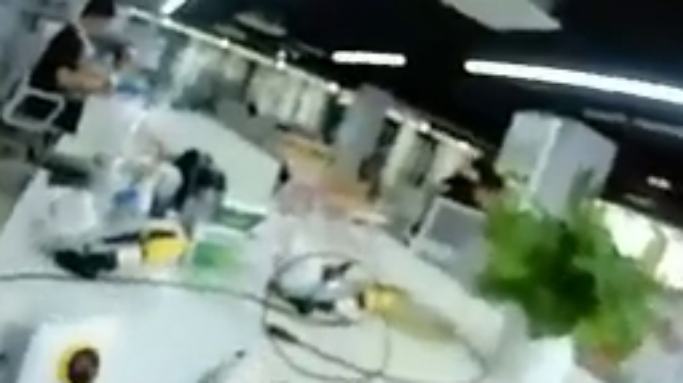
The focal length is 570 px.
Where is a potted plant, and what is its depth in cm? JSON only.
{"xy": [555, 269], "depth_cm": 89.8}
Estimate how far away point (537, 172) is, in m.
5.713
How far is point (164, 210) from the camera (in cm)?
91.9
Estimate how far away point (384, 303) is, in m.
1.040
